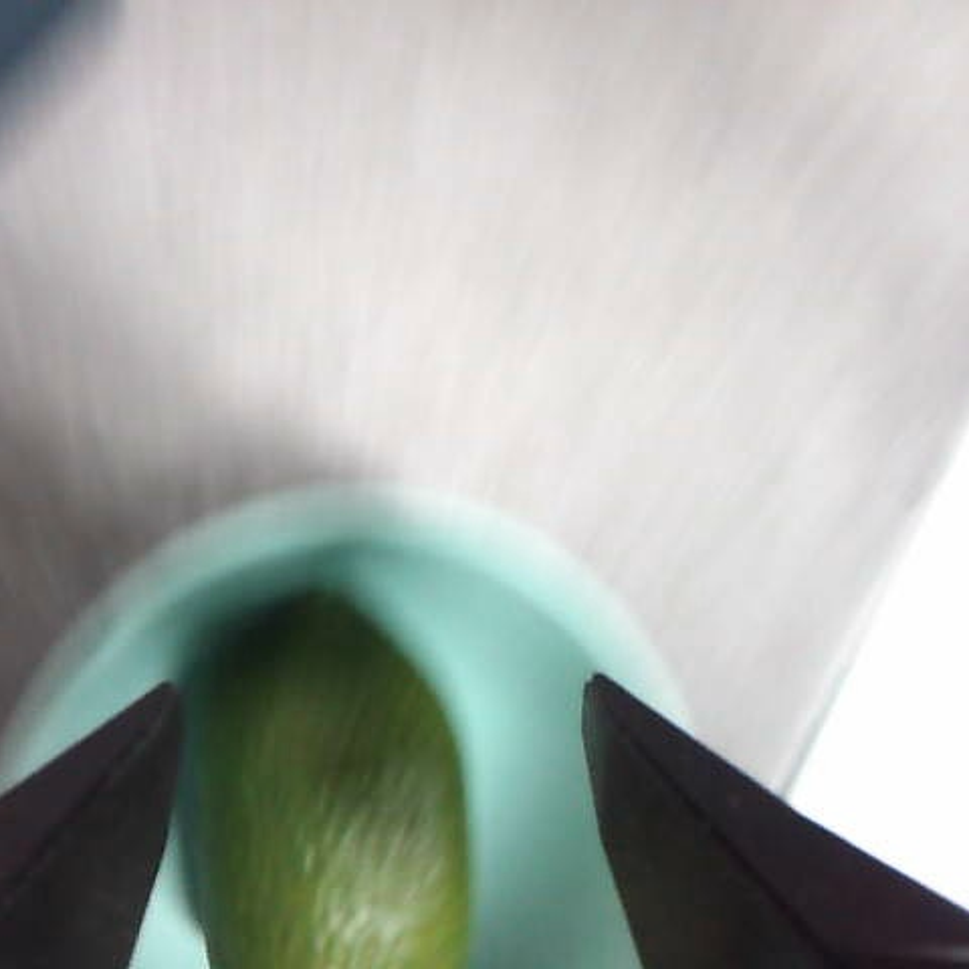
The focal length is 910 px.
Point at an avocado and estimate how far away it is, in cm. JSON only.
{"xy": [328, 832], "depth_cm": 15.1}
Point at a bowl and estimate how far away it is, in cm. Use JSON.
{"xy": [503, 624], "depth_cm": 19.3}
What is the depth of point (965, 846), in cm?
24.6
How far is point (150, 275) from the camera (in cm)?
21.3
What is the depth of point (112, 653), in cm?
16.8
